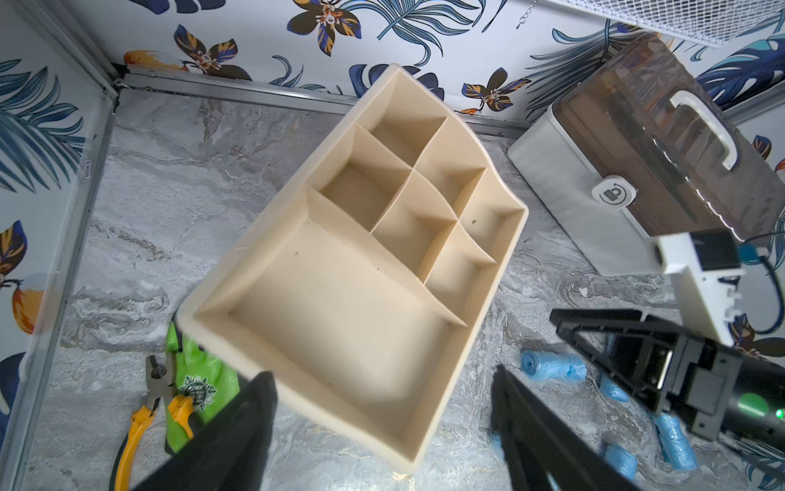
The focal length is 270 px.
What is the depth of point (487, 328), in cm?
47.2
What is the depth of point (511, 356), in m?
0.47
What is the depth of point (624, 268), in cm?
50.3
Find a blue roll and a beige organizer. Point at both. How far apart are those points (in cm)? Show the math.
Blue roll: at (543, 365), depth ~ 44.0 cm
Beige organizer: at (347, 297), depth ~ 20.0 cm
Offset in the image plane ~ 32.2 cm
Depth offset = 44.0 - 20.0 = 24.0 cm
Straight-line distance = sqrt(offset in the image plane**2 + depth offset**2) = sqrt(32.2**2 + 24.0**2) = 40.2 cm
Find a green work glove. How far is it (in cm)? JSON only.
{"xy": [205, 377], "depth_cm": 34.7}
